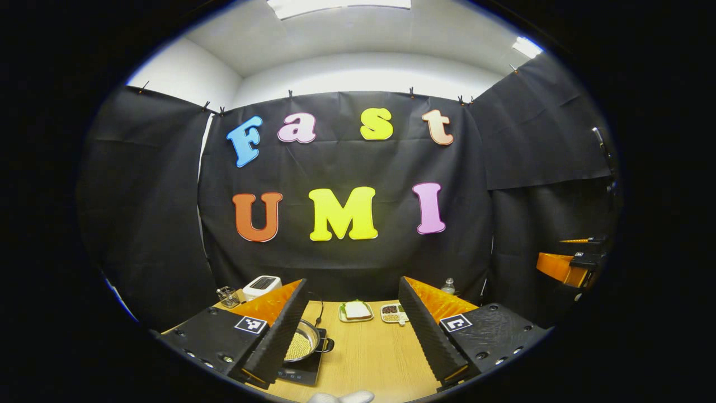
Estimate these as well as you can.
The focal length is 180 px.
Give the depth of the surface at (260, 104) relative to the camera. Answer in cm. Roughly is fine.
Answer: Looks like 86 cm.
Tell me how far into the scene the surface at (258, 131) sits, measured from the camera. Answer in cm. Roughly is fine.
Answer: Looks like 86 cm.
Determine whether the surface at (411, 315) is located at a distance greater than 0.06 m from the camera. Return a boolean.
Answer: True
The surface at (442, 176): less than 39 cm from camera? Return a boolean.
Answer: False
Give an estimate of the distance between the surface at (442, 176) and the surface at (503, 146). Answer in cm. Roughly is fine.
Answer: Approximately 45 cm.
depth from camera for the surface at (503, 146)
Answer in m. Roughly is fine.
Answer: Its depth is about 0.69 m.
